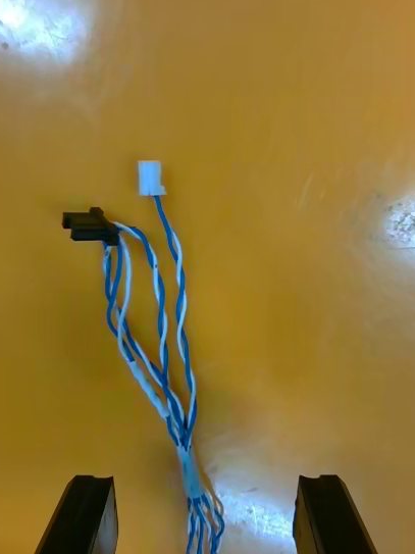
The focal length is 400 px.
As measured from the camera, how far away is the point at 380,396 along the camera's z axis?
4.80 inches

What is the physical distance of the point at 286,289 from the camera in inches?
4.42

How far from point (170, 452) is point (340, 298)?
0.234 feet

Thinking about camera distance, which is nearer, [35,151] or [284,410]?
[35,151]

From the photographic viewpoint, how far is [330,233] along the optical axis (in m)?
0.108

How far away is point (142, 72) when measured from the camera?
0.098 meters

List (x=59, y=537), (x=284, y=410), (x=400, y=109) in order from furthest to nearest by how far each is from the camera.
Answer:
(x=284, y=410) > (x=400, y=109) > (x=59, y=537)

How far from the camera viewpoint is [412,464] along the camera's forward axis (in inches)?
5.08

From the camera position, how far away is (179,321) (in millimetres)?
113

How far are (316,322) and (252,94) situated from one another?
0.063 m

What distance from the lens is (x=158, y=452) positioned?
0.414 feet

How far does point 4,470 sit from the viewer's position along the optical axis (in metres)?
0.127

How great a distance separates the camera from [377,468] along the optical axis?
0.129 m

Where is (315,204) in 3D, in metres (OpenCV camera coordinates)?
(0.028, -0.019, 0.106)

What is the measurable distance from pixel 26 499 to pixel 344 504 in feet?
0.340

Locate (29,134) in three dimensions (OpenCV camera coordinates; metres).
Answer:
(-0.044, -0.036, 0.101)

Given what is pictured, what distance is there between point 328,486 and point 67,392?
0.254ft

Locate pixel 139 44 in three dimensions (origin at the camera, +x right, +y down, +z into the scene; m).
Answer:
(-0.016, -0.055, 0.096)

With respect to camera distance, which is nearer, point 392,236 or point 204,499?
point 392,236

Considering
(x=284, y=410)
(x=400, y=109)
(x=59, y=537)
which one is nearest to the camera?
(x=59, y=537)

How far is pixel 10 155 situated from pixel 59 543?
9.0 cm

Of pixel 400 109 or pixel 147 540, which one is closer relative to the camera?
pixel 400 109
